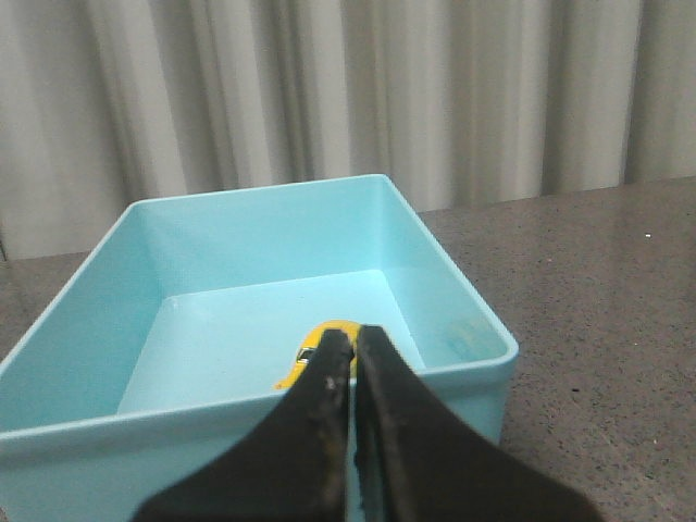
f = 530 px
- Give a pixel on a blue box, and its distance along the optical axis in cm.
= (273, 233), 52.2 centimetres
